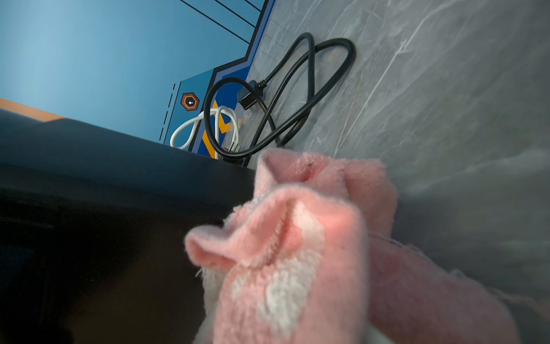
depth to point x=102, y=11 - 0.399 m
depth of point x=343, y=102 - 0.180 m
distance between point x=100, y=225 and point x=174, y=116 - 0.496 m
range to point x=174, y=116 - 0.520 m
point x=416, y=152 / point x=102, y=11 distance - 0.596 m
